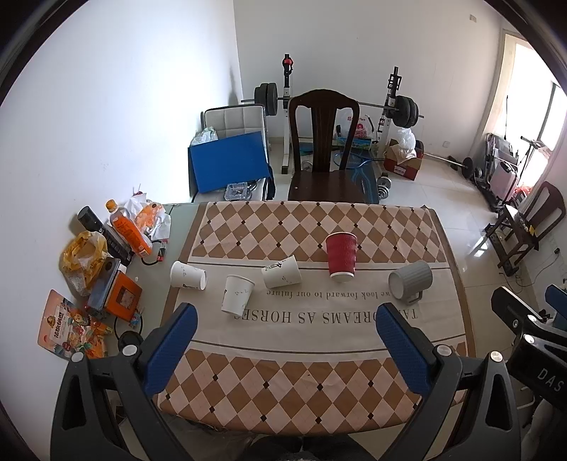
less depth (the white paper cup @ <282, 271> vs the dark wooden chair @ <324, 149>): The white paper cup
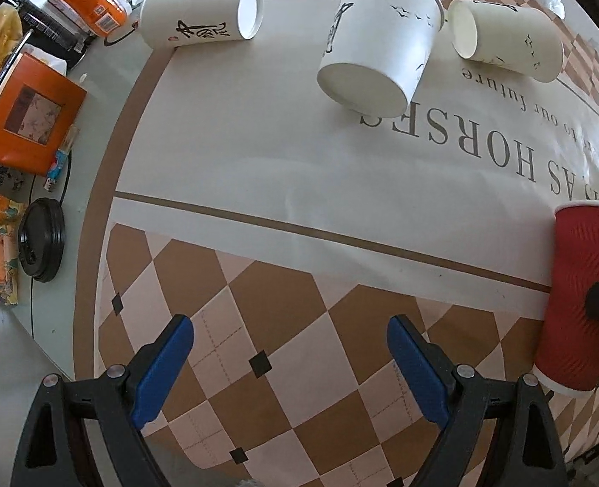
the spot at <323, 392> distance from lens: 140 millimetres
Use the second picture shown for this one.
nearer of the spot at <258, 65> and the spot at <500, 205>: The spot at <500, 205>
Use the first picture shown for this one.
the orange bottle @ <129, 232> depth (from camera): 535 millimetres
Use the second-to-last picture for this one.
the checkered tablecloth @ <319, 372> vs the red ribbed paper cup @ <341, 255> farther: The red ribbed paper cup
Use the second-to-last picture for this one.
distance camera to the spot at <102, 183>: 507 millimetres
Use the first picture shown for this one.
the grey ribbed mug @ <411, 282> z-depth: 475 millimetres
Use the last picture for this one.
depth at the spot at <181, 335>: 95 millimetres
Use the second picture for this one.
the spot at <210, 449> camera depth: 144 millimetres
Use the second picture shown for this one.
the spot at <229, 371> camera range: 148 millimetres
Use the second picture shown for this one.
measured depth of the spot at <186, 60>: 176 millimetres
